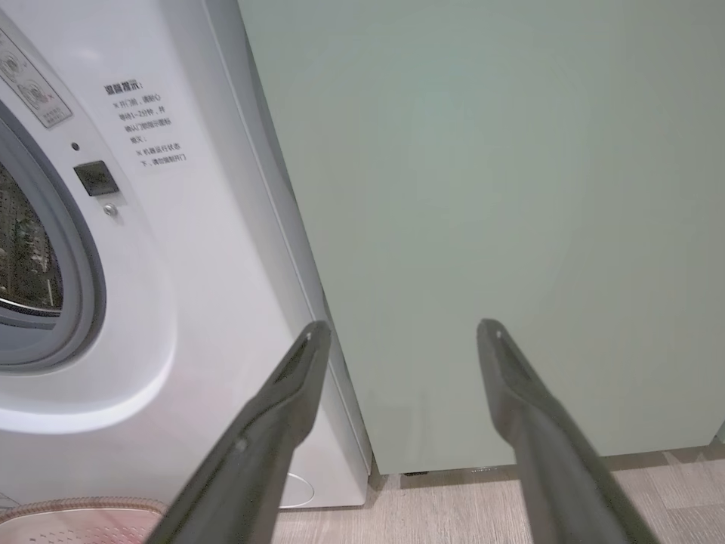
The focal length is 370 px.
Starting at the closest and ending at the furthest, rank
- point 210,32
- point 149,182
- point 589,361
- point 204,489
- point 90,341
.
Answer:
1. point 204,489
2. point 210,32
3. point 149,182
4. point 589,361
5. point 90,341

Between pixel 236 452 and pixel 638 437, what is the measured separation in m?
0.508

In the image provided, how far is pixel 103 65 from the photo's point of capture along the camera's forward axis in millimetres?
224

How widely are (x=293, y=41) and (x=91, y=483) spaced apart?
0.589m

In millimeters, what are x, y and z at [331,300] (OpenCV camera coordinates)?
(-26, 25, 316)

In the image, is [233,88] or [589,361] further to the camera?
[589,361]

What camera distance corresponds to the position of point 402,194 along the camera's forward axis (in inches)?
10.36

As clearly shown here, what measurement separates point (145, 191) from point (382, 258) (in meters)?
0.166

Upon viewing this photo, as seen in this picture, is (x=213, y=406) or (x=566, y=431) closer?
(x=566, y=431)

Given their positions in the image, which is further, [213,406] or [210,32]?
[213,406]

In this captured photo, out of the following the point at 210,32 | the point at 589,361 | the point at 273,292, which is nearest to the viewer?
the point at 210,32

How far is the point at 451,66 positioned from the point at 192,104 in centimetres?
15.3

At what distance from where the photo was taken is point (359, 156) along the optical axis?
252 mm

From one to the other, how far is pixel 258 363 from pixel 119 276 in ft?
0.443

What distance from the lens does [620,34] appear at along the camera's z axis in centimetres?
20.2

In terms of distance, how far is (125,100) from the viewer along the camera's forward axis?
0.233 meters

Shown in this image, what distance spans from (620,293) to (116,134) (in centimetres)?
38.4

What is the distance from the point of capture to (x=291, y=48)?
225mm

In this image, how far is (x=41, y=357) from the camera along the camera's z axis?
1.294 ft

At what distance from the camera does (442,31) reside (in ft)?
0.694

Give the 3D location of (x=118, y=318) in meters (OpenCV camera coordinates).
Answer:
(-0.222, 0.043, 0.355)

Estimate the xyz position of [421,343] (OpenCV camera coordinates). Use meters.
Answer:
(0.054, 0.066, 0.335)

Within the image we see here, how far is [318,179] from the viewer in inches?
10.36
